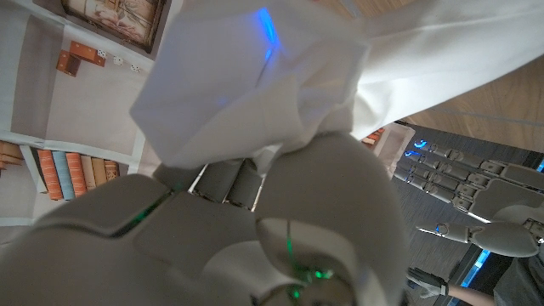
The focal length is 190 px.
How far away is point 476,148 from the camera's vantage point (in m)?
1.464

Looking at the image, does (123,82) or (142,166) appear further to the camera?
(142,166)

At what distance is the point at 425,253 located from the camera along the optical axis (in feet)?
5.338

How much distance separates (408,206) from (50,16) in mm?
2281

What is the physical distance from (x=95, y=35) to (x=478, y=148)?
2.241 m

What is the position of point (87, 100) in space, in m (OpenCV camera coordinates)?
(-0.350, -0.102, 0.365)

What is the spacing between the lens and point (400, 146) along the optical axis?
86.9 centimetres

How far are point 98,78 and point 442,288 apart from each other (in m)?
1.628

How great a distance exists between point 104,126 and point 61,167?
0.361 ft

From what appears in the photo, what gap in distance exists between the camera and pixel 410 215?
5.649ft

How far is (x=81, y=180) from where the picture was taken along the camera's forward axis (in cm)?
40.1

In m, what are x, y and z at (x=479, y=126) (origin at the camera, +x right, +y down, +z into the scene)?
(0.592, -0.081, 0.527)

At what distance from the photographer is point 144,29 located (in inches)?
14.57

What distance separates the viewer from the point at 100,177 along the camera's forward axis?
41.6cm

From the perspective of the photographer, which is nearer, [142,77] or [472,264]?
[142,77]

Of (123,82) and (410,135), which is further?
(410,135)

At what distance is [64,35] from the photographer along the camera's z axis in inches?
12.59
